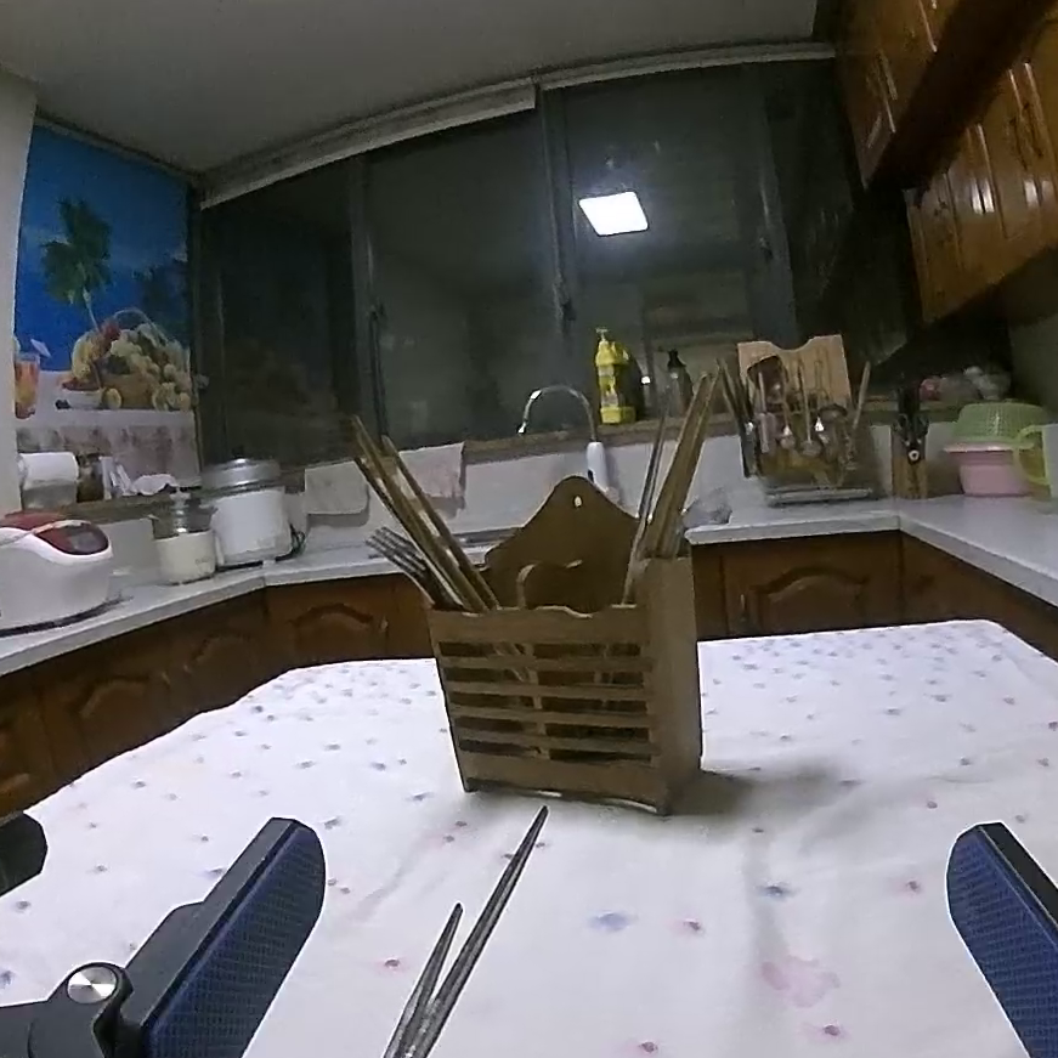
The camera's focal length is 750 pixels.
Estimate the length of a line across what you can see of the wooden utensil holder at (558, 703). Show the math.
Actual size ≈ 15.4 cm
Edges: (449, 726), (697, 676)
Apparent size = √((697 − 449)² + (726 − 676)²) = 253 px
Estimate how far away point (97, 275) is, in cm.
169.7
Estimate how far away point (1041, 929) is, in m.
0.077
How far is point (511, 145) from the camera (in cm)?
203.7
